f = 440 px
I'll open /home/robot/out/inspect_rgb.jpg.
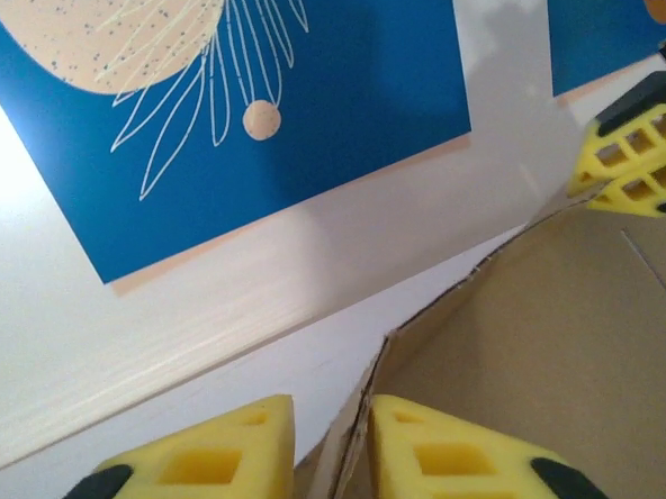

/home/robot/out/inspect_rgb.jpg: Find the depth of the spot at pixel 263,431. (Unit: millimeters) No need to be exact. 73 millimeters.
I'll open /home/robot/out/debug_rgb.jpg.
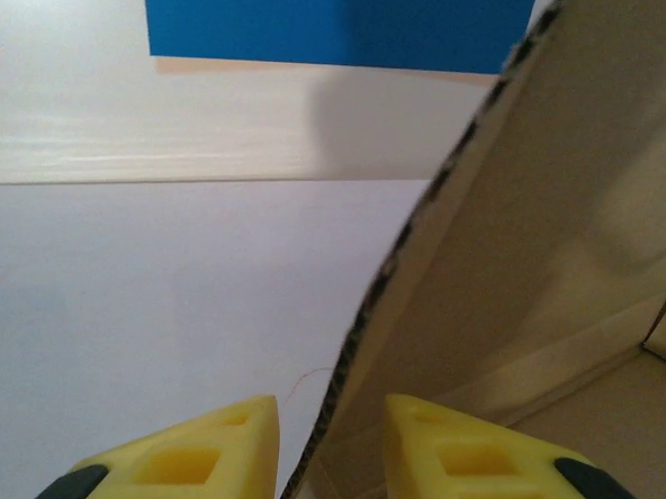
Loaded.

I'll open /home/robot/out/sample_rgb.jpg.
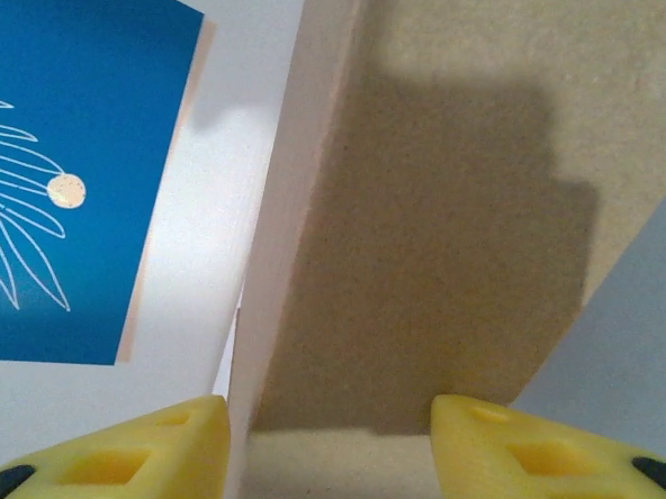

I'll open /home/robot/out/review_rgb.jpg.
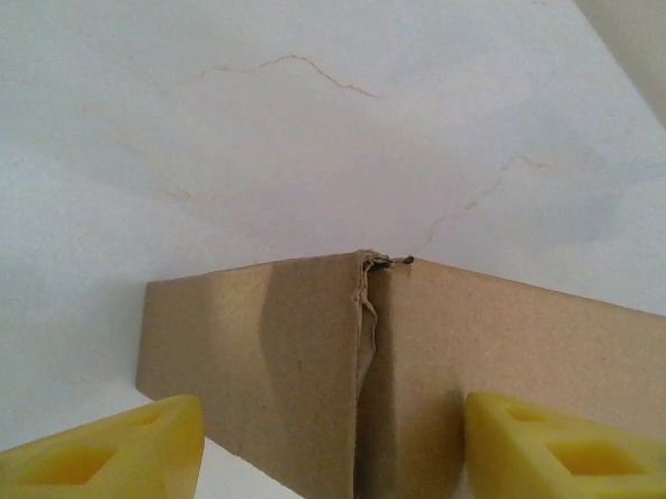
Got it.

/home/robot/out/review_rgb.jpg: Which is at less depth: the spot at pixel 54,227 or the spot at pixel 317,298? The spot at pixel 317,298.
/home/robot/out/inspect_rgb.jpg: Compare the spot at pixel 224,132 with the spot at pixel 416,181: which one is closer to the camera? The spot at pixel 224,132.
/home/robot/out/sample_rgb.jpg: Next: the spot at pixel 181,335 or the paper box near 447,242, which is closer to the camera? The paper box near 447,242.
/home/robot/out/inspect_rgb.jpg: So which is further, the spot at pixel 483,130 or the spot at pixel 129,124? The spot at pixel 483,130.
